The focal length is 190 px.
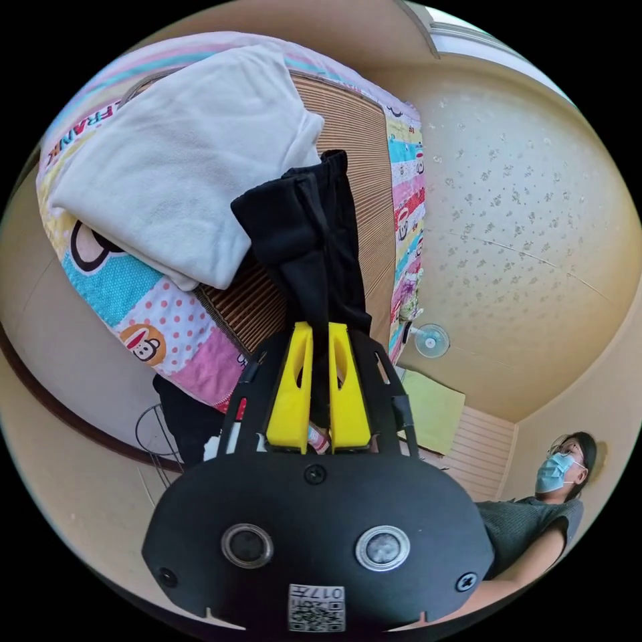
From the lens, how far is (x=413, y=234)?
4.317 feet

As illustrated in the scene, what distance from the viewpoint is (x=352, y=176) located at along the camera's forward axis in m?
0.530

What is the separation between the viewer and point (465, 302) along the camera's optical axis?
171.0cm

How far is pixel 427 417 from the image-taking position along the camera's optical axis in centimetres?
253.7

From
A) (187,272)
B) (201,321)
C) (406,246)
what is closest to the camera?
(187,272)

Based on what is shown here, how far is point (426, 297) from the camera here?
198.6 cm

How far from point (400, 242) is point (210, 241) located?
120.3 cm

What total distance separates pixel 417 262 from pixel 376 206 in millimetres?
1169

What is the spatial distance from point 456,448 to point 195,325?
372.0 centimetres

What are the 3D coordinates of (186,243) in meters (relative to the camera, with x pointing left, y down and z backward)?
(0.197, -0.123, -0.214)

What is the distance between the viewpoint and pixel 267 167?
0.244m

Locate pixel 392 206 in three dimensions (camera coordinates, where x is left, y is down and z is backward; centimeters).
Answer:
(-38.2, -66.2, -86.9)

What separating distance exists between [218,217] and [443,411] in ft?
11.403

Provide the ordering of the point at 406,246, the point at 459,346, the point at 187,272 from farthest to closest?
1. the point at 459,346
2. the point at 406,246
3. the point at 187,272

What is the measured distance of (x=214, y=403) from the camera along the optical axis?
412 millimetres

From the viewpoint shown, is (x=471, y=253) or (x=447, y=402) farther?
(x=447, y=402)

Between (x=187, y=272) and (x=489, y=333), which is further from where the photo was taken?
(x=489, y=333)

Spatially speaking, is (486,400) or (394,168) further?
(486,400)

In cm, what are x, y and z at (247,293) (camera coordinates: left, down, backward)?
(16.6, -7.4, -38.8)

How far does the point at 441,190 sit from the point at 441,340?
1533 mm

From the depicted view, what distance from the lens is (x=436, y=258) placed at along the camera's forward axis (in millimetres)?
1622

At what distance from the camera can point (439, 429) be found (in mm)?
2390

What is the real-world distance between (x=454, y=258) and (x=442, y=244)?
0.603 ft
